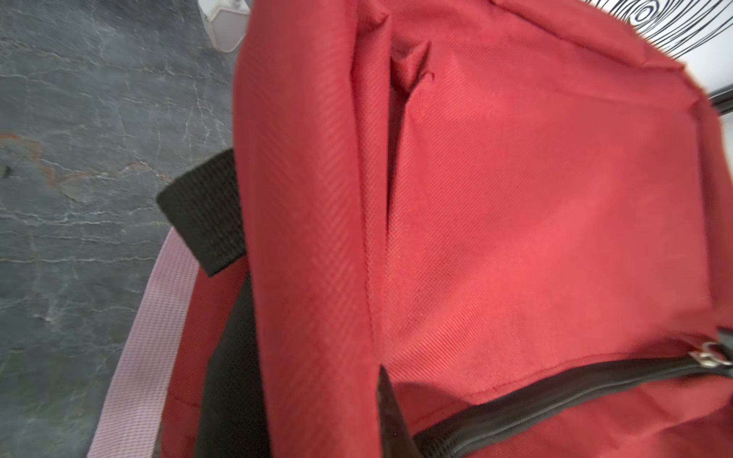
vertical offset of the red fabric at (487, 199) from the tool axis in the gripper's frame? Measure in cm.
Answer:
up by 5.2
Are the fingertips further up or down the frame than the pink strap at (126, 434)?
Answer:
up
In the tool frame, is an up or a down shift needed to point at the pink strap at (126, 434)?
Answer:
down
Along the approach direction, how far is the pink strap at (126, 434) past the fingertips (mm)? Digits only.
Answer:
5
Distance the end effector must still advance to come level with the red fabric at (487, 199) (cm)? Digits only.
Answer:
3.7
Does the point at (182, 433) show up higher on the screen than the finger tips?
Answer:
no
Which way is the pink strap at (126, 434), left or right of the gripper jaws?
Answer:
left
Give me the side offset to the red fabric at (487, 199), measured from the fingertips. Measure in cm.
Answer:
right by 5.0
